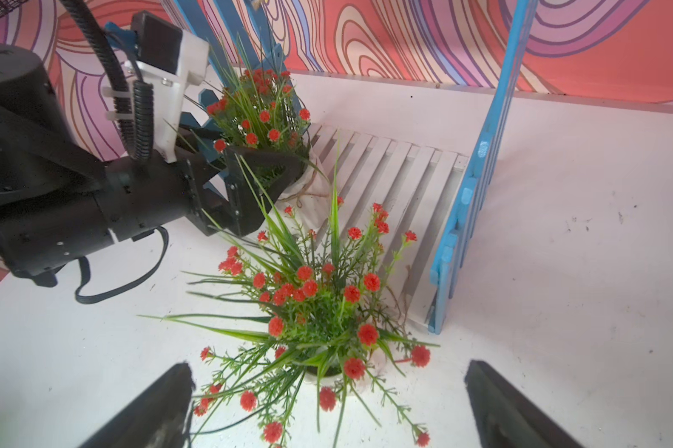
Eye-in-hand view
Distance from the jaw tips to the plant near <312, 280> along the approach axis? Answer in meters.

0.077

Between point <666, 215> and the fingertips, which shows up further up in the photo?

Point <666, 215>

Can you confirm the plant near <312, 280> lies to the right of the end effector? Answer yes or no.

No

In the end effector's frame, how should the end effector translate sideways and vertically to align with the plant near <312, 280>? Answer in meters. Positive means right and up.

-0.015, -0.023

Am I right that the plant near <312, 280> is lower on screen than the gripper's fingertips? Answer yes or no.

No

